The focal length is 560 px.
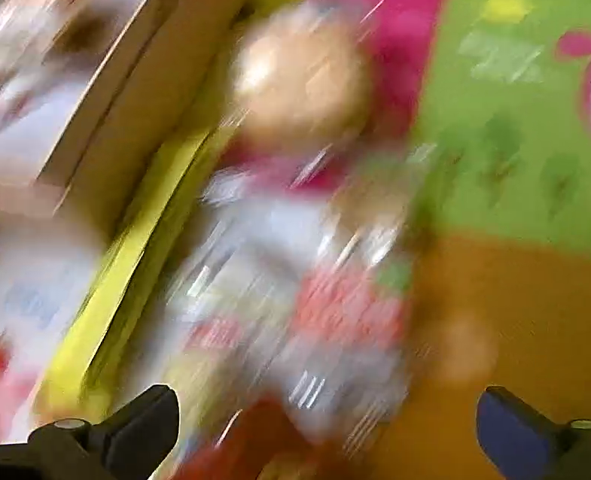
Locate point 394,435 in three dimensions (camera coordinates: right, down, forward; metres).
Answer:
(0.034, 0.068, 0.183)

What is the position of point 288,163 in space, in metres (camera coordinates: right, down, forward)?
(-0.003, -0.033, 0.237)

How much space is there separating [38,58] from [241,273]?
0.168 meters

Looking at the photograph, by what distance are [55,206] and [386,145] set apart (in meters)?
0.140

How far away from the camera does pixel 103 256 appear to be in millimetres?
226

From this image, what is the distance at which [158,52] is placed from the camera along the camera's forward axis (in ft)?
0.768

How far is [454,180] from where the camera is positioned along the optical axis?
0.229 meters

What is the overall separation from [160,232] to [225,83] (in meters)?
0.092

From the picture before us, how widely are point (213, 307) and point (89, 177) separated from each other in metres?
0.071

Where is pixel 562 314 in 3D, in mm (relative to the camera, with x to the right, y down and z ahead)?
(101, 28, 194)

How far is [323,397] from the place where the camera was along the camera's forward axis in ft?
0.625

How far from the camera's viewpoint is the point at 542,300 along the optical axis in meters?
0.198

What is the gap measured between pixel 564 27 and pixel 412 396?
0.214 m

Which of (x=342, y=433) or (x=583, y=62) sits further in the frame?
(x=583, y=62)

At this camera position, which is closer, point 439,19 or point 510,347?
point 510,347

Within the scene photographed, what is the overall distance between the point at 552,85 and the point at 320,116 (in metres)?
0.122

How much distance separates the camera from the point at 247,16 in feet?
0.956

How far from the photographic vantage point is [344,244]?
0.219 metres

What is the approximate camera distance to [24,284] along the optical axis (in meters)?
0.235

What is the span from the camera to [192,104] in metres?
0.268

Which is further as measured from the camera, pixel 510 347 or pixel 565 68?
pixel 565 68
